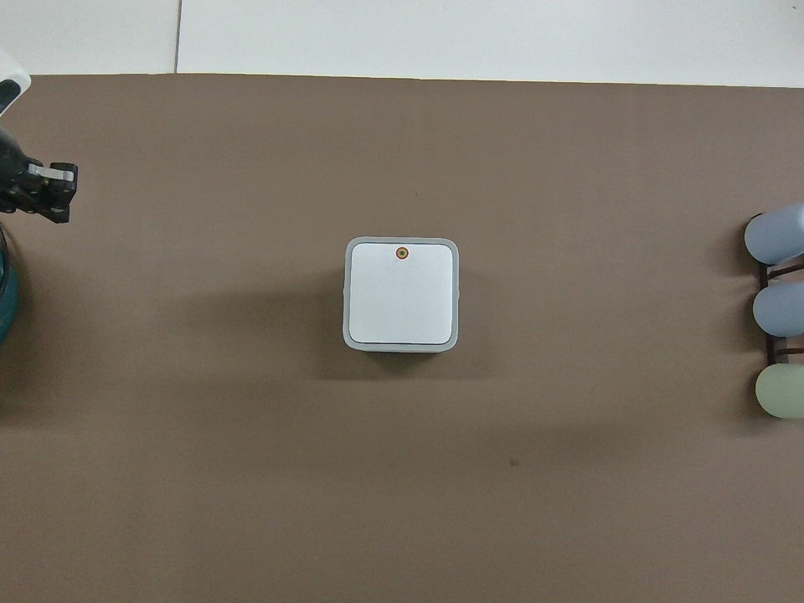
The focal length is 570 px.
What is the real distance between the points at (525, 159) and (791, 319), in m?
0.445
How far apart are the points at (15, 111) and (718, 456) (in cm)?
122.3
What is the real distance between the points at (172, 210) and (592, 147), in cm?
67.2
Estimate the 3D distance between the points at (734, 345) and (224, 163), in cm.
84.0
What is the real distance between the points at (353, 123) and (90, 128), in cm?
42.3
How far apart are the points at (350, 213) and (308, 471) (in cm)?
39.5
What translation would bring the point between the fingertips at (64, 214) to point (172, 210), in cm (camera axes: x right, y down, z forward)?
1.4, -4.5, 25.2
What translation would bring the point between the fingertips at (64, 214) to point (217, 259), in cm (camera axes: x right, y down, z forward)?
8.6, 3.1, 24.6
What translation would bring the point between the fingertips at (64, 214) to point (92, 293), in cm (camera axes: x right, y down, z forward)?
-10.0, 8.5, 23.2
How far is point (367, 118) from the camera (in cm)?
92.6
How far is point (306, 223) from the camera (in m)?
0.896
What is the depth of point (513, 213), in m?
0.899
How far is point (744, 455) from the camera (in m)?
0.855
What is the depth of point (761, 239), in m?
0.843
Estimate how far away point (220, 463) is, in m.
0.848
